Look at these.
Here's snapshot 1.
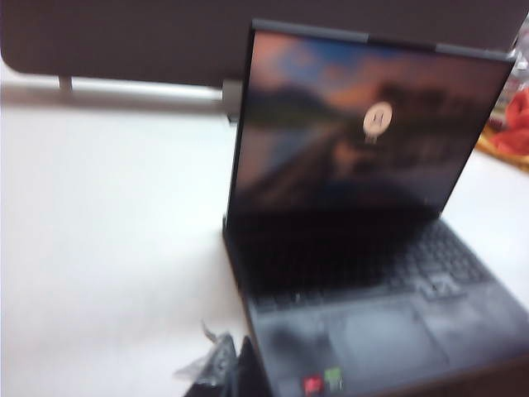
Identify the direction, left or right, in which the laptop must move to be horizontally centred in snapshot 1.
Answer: left
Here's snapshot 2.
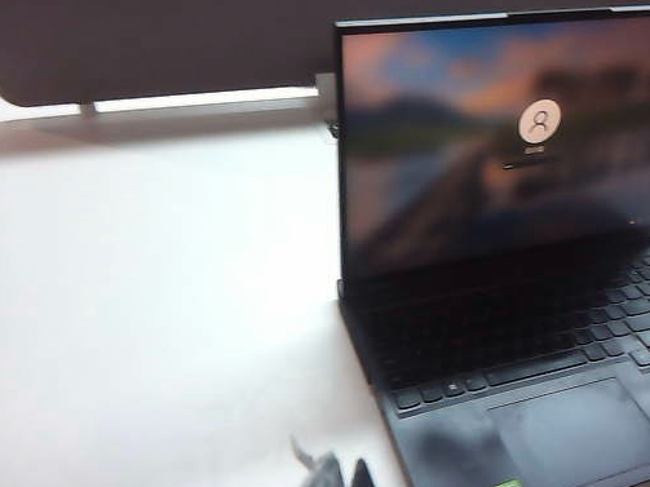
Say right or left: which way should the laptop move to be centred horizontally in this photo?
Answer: left
